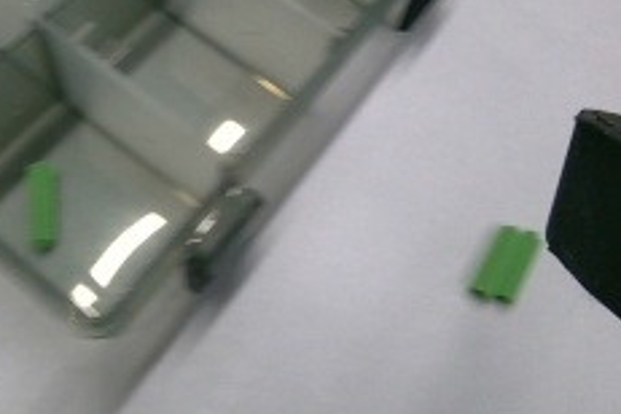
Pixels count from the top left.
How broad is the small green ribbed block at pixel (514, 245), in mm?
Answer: 13 mm.
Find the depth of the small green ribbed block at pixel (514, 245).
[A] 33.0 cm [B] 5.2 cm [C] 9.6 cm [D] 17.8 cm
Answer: [D] 17.8 cm
